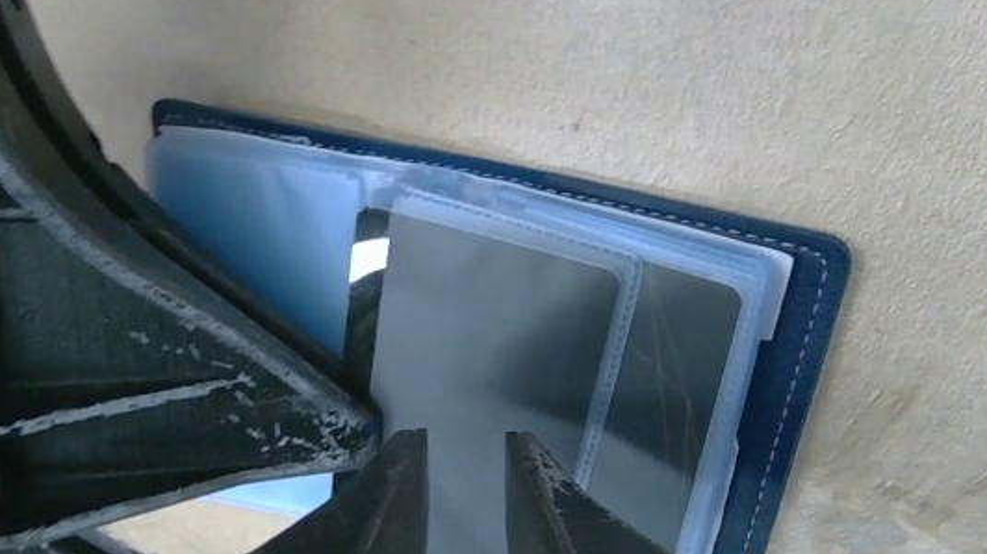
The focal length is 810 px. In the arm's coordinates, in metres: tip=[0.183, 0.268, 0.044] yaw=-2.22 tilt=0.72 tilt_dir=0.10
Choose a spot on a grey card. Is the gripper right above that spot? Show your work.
Grey card: at (499, 308)
Spot straight below the gripper: (524, 409)
Error right in the image ≈ -0.005 m
Error up in the image ≈ 0.021 m
Image right, in the arm's axes = (cos(yaw), sin(yaw)) = (cos(-2.22), sin(-2.22)) = (-0.605, -0.797)
Image up, in the arm's axes = (-sin(yaw), cos(yaw)) = (0.797, -0.605)
Move = error right * image right + error up * image up = -0.005 * (-0.605, -0.797) + 0.021 * (0.797, -0.605) = (0.020, -0.009) m
New position = tip + move = (0.183, 0.268) + (0.020, -0.009) = (0.203, 0.259) m
Length of the move = sqrt(0.020^2 + (-0.009)^2) = 0.022 m
Lined up (within 0.02 m)? 0.022 >= 0.02, so no
